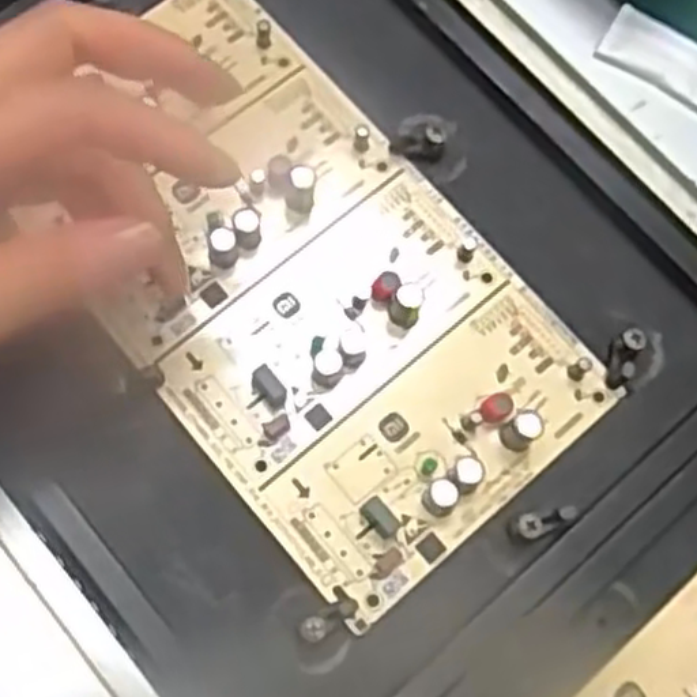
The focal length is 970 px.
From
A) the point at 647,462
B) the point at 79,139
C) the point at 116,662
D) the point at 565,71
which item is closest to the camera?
the point at 79,139

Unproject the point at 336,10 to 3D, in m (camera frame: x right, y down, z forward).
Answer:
(-0.005, -0.132, 0.375)

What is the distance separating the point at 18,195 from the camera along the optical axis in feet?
0.750

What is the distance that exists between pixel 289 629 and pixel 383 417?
76mm

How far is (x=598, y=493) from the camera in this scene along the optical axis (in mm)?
330

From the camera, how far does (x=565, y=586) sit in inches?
12.57

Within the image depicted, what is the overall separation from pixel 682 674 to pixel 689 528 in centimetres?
4.6

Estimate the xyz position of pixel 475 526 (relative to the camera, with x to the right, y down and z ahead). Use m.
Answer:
(0.042, 0.059, 0.327)

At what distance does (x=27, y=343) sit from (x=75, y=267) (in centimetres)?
8.6

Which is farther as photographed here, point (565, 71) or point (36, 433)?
point (565, 71)

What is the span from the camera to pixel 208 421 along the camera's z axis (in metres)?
0.327

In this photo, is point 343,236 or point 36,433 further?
point 343,236

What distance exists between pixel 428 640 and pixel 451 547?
0.100ft

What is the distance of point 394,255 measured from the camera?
0.349 meters

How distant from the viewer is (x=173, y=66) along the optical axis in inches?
10.04

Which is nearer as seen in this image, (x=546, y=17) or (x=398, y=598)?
(x=398, y=598)

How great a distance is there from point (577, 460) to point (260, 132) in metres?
0.163

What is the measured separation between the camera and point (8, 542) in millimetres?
304

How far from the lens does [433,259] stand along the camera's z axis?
35.1cm

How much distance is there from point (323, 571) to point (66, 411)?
0.327 feet

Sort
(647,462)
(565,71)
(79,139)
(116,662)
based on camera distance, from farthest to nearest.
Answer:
(565,71) > (647,462) > (116,662) > (79,139)

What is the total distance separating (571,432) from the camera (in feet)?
1.114

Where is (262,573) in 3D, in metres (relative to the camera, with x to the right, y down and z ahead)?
(-0.028, 0.073, 0.317)
